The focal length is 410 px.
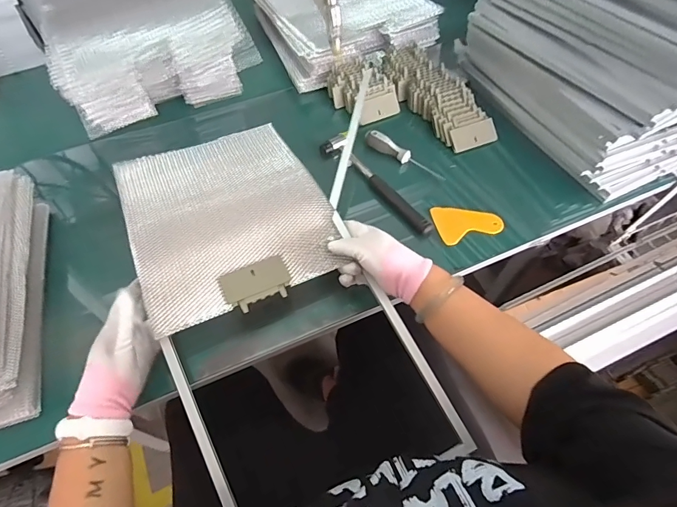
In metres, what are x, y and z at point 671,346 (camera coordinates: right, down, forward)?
(0.801, 0.223, 1.055)

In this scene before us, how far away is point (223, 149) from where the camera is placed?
67.0cm

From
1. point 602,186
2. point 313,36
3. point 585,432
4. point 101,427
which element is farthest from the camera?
point 313,36

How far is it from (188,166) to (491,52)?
555 millimetres

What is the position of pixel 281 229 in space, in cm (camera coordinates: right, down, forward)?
(-8.3, -3.5, 56.6)

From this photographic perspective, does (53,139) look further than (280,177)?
Yes

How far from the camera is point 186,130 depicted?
80.0 centimetres

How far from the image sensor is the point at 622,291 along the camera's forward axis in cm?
82.6

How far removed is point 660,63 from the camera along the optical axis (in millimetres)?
525

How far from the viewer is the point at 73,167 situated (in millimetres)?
961

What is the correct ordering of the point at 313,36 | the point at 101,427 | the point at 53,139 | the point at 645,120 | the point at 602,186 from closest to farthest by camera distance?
the point at 101,427 < the point at 645,120 < the point at 602,186 < the point at 313,36 < the point at 53,139

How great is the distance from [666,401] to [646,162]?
0.698 meters

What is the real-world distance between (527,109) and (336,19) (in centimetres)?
50.0

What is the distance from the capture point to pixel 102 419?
1.287 ft

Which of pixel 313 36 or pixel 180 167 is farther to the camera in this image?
pixel 313 36

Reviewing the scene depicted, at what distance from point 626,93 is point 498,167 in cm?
25.7

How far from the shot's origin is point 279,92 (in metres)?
0.823

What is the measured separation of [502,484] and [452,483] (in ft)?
0.126

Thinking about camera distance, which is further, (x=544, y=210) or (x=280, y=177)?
(x=544, y=210)

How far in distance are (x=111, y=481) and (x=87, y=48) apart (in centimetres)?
59.3

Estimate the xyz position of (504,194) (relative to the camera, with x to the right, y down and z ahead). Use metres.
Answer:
(0.318, -0.117, 0.816)

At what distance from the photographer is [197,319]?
19.06 inches

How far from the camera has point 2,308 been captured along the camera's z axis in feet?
1.533
